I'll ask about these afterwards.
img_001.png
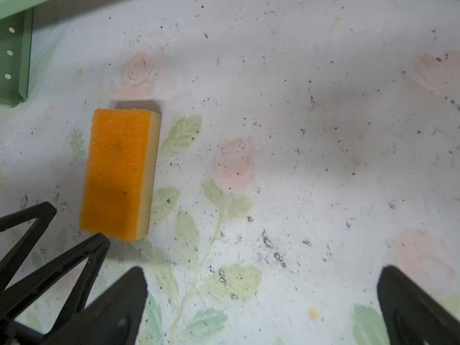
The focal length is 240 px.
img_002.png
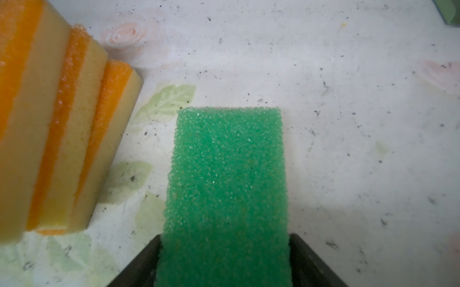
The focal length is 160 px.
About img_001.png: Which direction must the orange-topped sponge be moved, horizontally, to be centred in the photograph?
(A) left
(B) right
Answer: B
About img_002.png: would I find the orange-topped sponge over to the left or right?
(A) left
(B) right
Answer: A
